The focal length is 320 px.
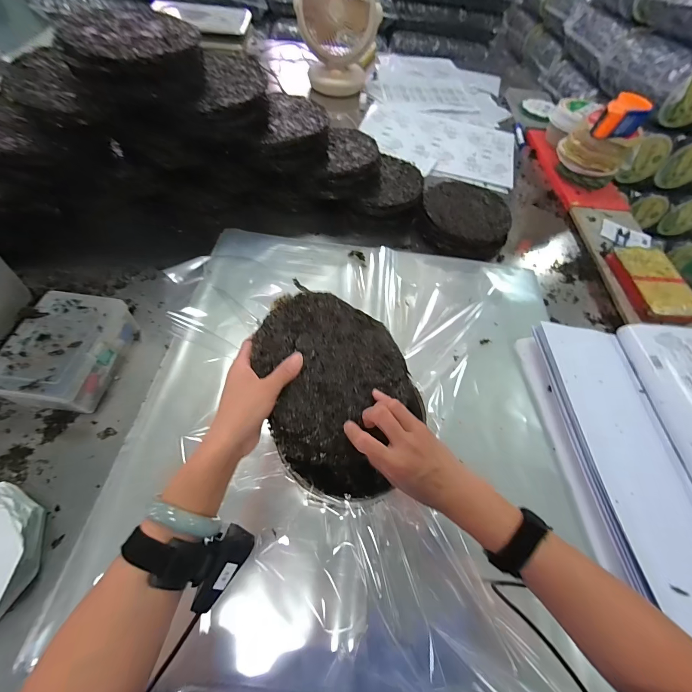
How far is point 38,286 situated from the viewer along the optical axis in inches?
24.95

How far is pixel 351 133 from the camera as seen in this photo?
76.6 cm

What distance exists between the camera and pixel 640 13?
3.529 feet

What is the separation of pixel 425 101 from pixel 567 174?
58.5cm

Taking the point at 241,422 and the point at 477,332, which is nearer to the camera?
the point at 241,422

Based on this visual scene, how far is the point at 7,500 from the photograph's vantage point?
40.3 centimetres

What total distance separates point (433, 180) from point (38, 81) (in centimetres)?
84.8

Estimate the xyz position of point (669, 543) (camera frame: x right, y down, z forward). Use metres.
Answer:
(0.468, 0.285, 0.468)

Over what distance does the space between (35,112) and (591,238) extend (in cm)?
115.0

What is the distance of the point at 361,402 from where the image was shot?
401mm

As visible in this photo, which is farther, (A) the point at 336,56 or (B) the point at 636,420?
(A) the point at 336,56

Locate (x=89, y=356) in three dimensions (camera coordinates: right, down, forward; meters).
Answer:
(-0.382, 0.015, 0.483)

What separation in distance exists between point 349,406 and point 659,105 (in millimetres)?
1407

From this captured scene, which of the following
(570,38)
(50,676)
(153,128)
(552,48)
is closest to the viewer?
(50,676)

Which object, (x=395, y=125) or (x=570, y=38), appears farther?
(x=570, y=38)

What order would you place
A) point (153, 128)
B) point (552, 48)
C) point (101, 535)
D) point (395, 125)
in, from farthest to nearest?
point (552, 48) → point (395, 125) → point (153, 128) → point (101, 535)

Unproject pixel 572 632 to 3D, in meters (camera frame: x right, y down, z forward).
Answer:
(0.201, 0.253, 0.287)

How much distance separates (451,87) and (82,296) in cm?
141.8

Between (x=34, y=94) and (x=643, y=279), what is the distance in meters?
1.16

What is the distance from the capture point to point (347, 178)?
2.236ft

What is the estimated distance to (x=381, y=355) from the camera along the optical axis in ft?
1.46

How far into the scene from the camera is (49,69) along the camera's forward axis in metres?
0.56

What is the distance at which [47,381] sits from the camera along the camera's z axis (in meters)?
0.45
